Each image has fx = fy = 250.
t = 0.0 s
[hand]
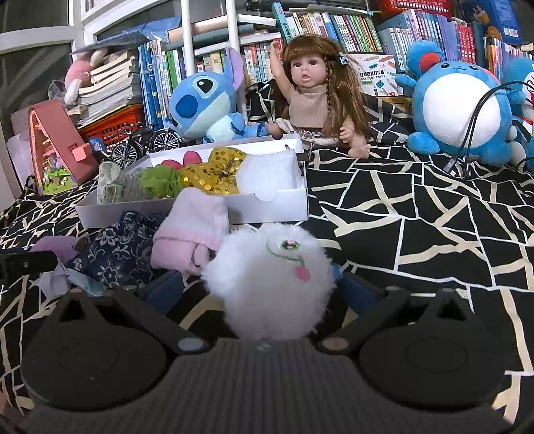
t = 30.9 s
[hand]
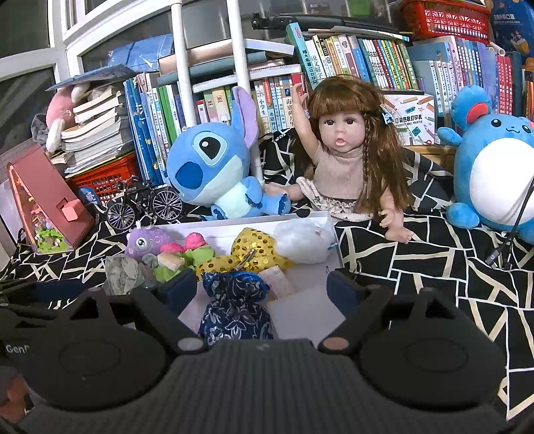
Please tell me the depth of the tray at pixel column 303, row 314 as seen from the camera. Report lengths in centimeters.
19.4 cm
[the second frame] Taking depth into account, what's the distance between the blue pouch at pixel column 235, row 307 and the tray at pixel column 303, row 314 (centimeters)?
5.7 cm
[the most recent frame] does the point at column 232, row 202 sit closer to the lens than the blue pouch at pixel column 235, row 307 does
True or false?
false
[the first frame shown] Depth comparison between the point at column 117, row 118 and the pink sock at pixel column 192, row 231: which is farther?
the point at column 117, row 118
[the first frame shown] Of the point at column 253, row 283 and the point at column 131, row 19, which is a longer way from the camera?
the point at column 131, row 19
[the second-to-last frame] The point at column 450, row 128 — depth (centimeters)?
30.1 cm
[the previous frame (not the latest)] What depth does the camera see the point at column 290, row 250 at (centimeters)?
14.6 cm
